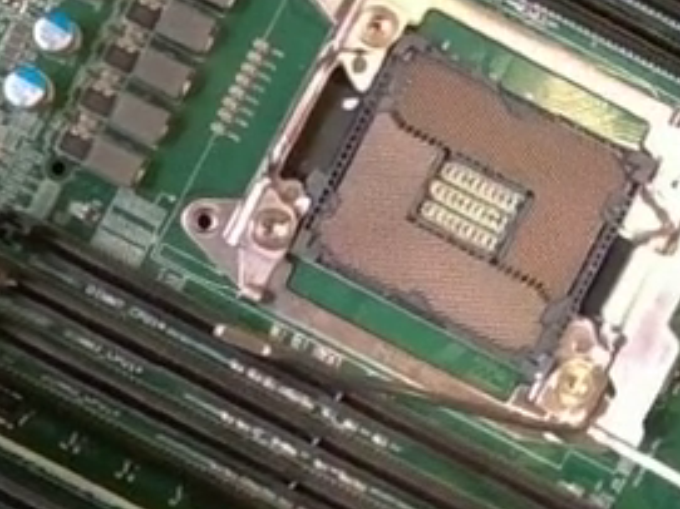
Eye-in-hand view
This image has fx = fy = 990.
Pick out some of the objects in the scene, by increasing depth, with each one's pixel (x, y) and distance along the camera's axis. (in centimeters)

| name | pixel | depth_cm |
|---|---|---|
| cylindrical capacitor | [56, 33] | 19.8 |
| cylindrical capacitor | [26, 86] | 19.9 |

